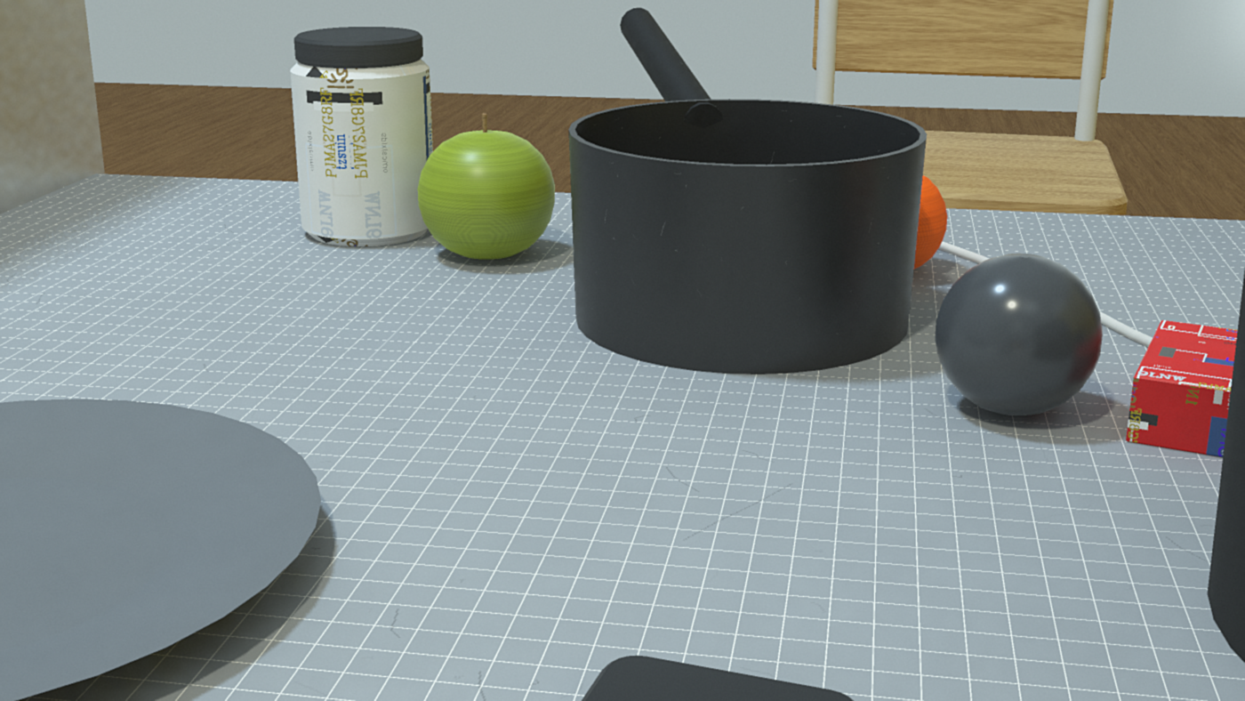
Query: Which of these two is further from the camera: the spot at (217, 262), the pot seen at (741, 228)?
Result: the spot at (217, 262)
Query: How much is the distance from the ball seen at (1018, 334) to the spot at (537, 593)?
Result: 22.7 centimeters
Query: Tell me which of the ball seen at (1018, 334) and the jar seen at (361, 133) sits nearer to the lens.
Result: the ball
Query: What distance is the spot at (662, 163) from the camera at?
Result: 64.0 centimeters
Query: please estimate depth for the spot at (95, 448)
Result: 55.7 centimeters
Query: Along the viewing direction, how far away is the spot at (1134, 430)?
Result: 58.6 centimeters
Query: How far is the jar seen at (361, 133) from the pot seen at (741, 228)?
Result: 29.1 centimeters
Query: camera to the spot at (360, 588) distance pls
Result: 47.4 centimeters
